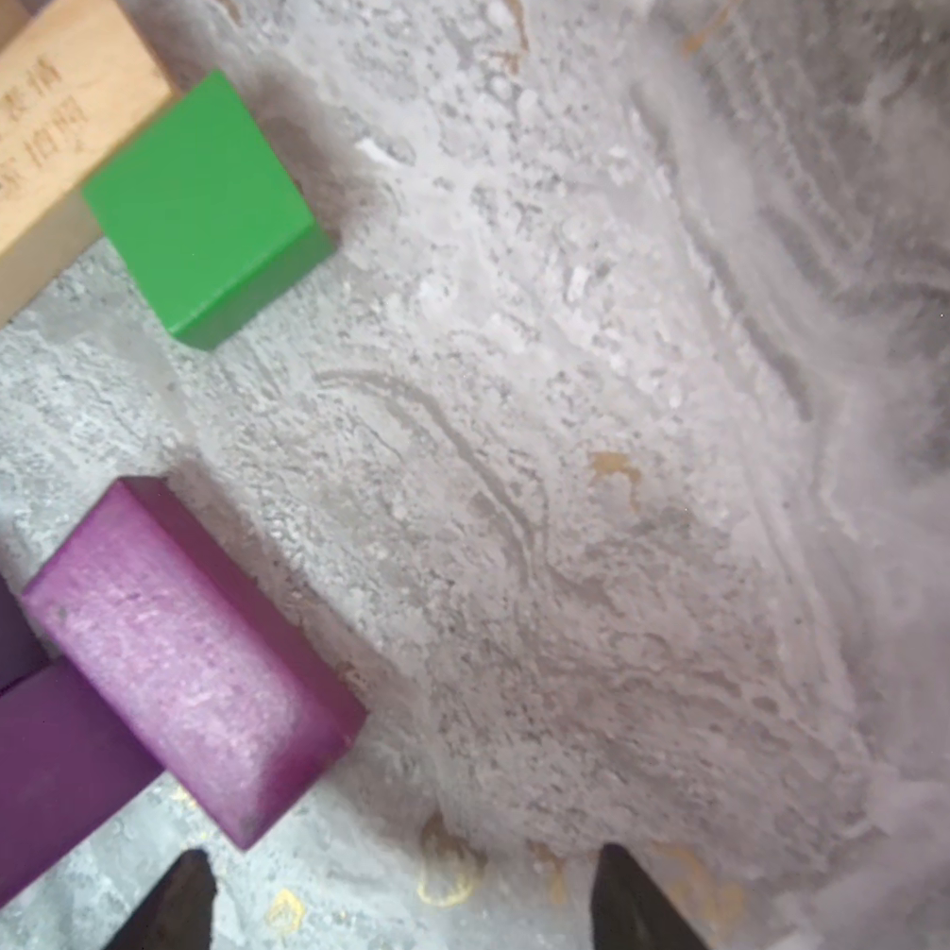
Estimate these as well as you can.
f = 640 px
* **the purple brick at (193, 645) forward offset from the jaw tips along the gripper's pointing direction:** 3 cm
* **L/R of the purple brick at (193, 645) w.r.t. gripper:** Left
* **Image up/down needed from the gripper's centerline for the purple brick at (193, 645):** Up
